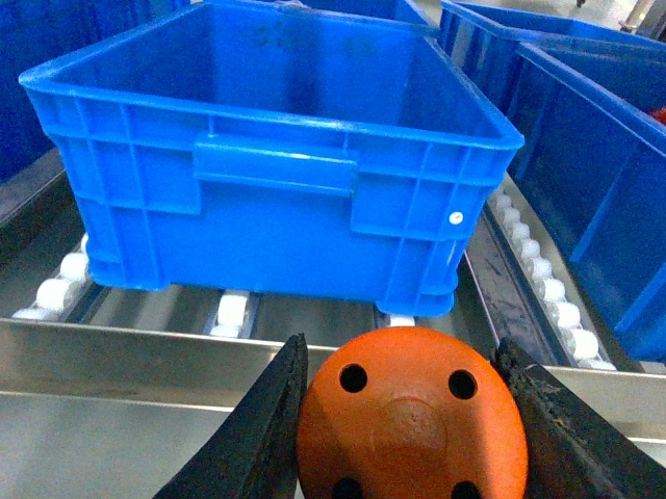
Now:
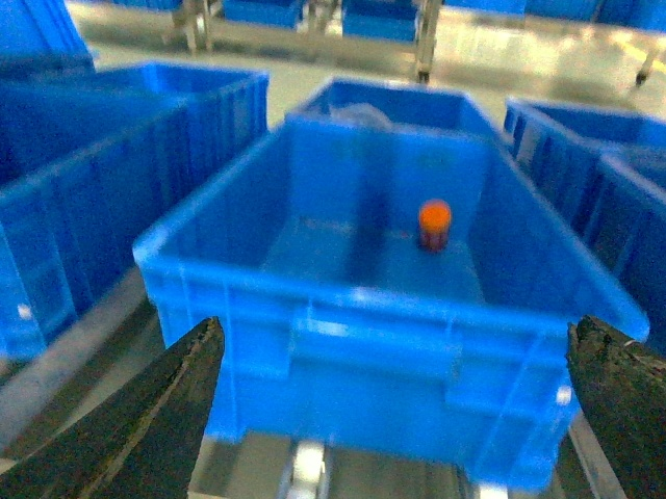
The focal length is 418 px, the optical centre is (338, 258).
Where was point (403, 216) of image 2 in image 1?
[332, 106]
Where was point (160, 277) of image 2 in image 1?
[53, 105]
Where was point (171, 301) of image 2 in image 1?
[69, 133]
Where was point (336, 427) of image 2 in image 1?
[255, 267]
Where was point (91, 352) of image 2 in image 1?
[1, 225]
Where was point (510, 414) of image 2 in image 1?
[410, 235]
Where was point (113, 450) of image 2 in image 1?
on the gripper
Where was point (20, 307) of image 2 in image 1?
out of view
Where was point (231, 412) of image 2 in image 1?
[151, 258]
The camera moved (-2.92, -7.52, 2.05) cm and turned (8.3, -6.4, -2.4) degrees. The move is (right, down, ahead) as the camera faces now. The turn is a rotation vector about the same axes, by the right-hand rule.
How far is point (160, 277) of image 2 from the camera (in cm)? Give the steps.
Match in image 1: (53, 105)
Lens distortion: small
With the camera's turn undone = (53, 105) rotated by (-8.3, 6.4, 2.4) degrees = (131, 168)
Disparity in y = 168 - 277 = -109 px
Pixels from centre = 168 - 258 = -90 px
Depth = (focal length * move down - pixels from centre * move ahead) / disparity = (418 * (-7.52) - (-90) * 2.05) / (-109) = (-3143.36 - (-184.5)) / (-109) = -2958.86 / (-109) = 27.1 cm
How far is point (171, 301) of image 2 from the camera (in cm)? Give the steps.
Match in image 1: (69, 133)
Lens distortion: small
With the camera's turn undone = (69, 133) rotated by (-8.3, 6.4, 2.4) degrees = (142, 193)
Disparity in y = 193 - 301 = -108 px
Pixels from centre = 193 - 258 = -65 px
Depth = (focal length * move down - pixels from centre * move ahead) / disparity = (418 * (-7.52) - (-65) * 2.05) / (-108) = (-3143.36 - (-133.25)) / (-108) = -3010.11 / (-108) = 27.9 cm
